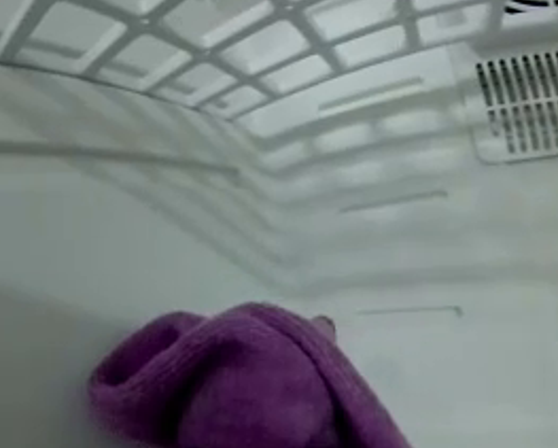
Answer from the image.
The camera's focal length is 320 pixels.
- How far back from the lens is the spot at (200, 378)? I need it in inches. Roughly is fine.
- Approximately 3in.
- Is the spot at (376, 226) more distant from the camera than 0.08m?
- yes
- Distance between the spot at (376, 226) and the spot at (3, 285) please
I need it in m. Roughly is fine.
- Around 0.16m.
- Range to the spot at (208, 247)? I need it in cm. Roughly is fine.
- Depth: 15cm.
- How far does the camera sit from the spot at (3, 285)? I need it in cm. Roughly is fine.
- Maybe 7cm.
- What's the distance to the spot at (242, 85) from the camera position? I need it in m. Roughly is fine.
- 0.15m, roughly.
